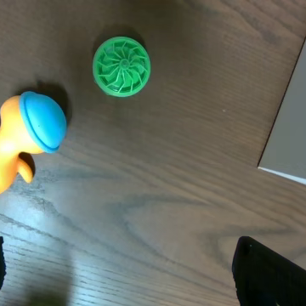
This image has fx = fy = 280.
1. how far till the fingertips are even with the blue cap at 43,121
The blue cap at 43,121: 13.4cm.
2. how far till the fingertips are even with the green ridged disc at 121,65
The green ridged disc at 121,65: 17.7cm.
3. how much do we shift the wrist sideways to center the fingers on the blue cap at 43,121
That's 5.5cm left.
